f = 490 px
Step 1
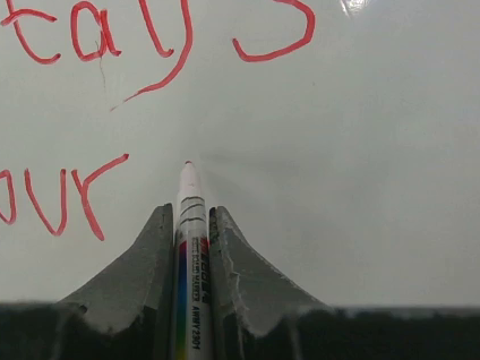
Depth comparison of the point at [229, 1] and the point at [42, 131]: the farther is the point at [42, 131].
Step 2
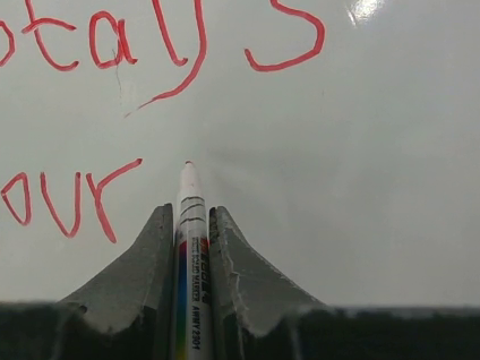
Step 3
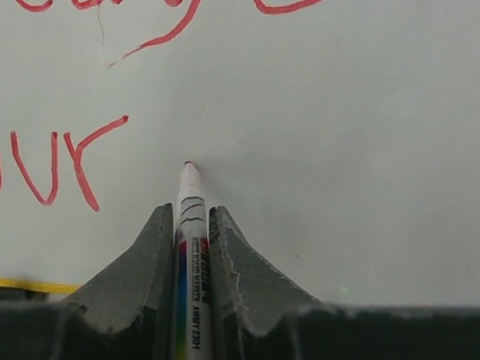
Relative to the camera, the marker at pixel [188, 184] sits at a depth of 18.0 cm.
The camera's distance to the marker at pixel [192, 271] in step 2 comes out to 11.4 cm.
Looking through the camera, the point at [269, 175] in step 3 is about 21.3 cm away.
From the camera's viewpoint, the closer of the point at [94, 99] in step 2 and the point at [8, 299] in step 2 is the point at [94, 99] in step 2.
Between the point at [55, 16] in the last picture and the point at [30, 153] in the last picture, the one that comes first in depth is the point at [55, 16] in the last picture.
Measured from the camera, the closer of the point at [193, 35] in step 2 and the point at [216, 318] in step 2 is the point at [216, 318] in step 2.
